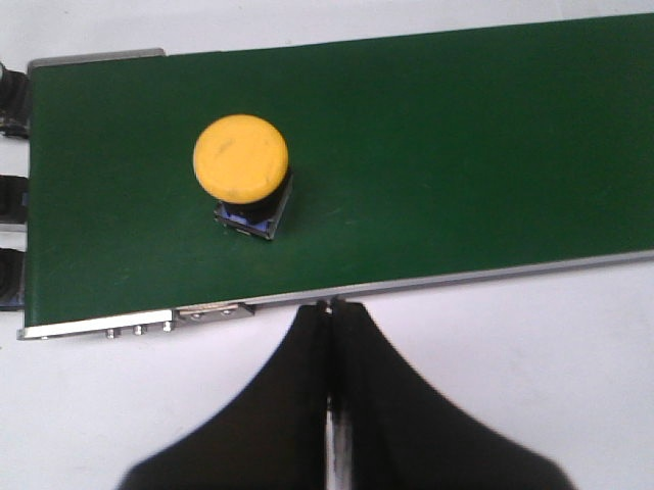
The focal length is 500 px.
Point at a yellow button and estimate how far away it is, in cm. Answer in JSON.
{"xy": [241, 153], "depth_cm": 21.7}
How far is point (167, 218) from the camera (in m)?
0.273
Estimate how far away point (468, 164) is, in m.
0.286
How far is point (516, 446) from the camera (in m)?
0.062
